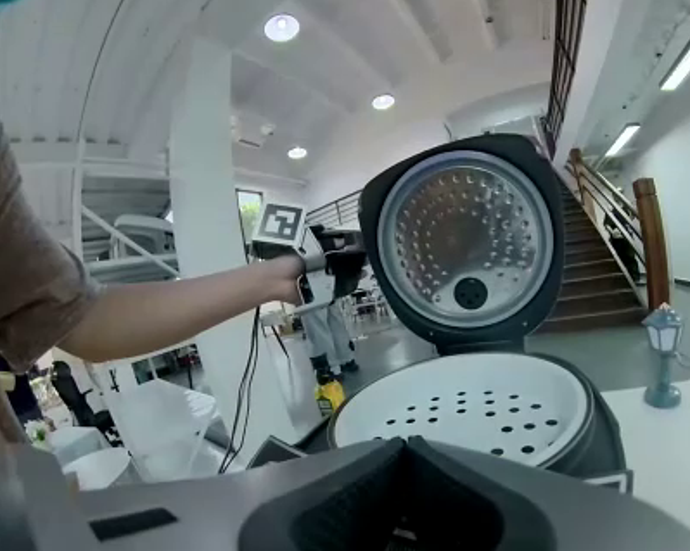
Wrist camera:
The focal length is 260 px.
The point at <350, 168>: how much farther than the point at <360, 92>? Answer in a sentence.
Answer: It's 1.38 m farther away.
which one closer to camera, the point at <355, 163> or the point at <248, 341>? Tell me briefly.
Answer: The point at <248, 341>, by the look of it.
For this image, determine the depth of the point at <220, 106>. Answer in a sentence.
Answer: The camera is 1.31 m from the point at <220, 106>.
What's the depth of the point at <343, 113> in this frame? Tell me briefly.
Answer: About 7.06 m.
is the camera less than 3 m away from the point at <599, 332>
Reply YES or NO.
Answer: YES
